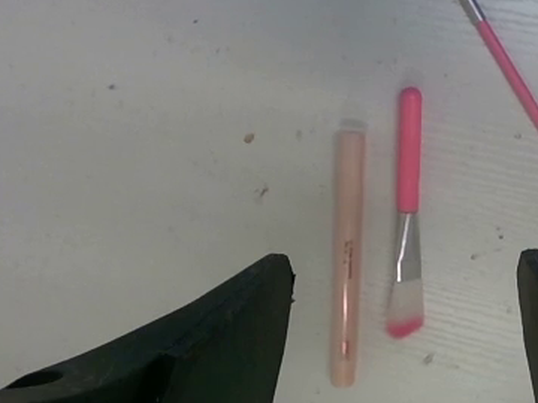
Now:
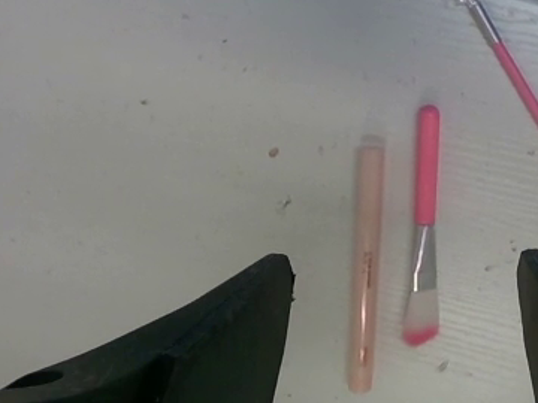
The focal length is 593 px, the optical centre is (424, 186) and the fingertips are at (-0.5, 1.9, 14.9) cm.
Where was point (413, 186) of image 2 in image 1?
[396, 172]
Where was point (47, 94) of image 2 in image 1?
[9, 80]
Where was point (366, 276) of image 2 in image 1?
[348, 267]
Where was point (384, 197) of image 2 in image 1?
[365, 184]
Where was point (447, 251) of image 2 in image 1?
[431, 240]
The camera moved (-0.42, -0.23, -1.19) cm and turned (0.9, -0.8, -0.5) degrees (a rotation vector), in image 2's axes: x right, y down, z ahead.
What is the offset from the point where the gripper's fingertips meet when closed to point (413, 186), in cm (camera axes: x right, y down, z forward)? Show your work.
In image 1: (396, 172)
Lens distortion: small
With the camera's turn undone = (396, 172) rotated by (-0.9, 0.8, 0.5) degrees = (404, 181)
Parallax in x = 404 - 413 = -9 px, too small to triangulate
Depth by eye ~ 29.9 cm
Right of the camera = (x - centre x) * depth / focal length = (413 - 424) * 29.9 / 593 = -0.6 cm
Down from the camera = (y - centre y) * depth / focal length = (186 - 186) * 29.9 / 593 = 0.0 cm
Offset = (right, down, depth) - fingertips = (-0.6, 0.0, 29.9) - (-0.5, 1.9, 14.9) = (-0.1, -1.9, 15.0) cm
Would closing now pinch that exact spot? no
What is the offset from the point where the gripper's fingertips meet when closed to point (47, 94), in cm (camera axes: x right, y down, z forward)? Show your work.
In image 1: (9, 80)
Lens distortion: small
With the camera's turn undone = (9, 80) rotated by (-0.9, 0.8, 0.5) degrees = (23, 87)
Parallax in x = 23 - 47 = -24 px
Pixels from centre = 23 - 424 = -401 px
Depth = (focal length * move right - pixels from centre * move ahead) / parallax = (593 * (-0.42) - (-401) * (-1.19)) / (-24) = (-249.06 - 477.19) / (-24) = -726.25 / (-24) = 30.3 cm
Right of the camera ~ -19.6 cm
Down from the camera ~ -4.7 cm
Offset = (right, down, depth) - fingertips = (-19.6, -4.7, 30.3) - (-0.5, 1.9, 14.9) = (-19.1, -6.6, 15.4) cm
Would closing now pinch that exact spot? no
